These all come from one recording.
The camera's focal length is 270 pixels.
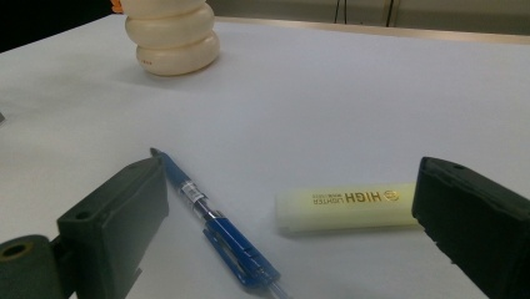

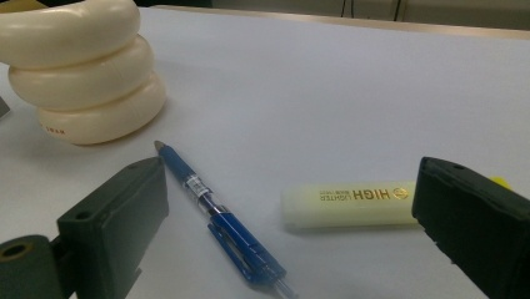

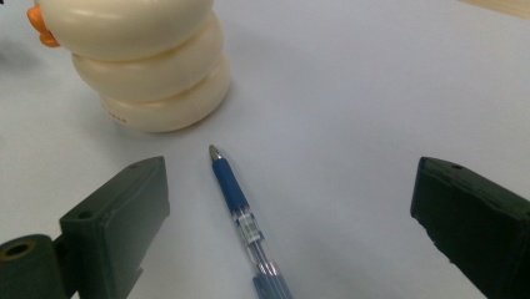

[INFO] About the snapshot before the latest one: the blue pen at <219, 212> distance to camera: 0.147 m
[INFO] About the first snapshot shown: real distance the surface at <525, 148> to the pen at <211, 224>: 0.212 m
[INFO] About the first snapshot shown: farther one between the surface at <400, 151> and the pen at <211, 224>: The surface at <400, 151>
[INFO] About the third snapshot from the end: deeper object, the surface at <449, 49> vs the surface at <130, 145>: The surface at <449, 49>
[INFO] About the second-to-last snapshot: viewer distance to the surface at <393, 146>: 0.190 m
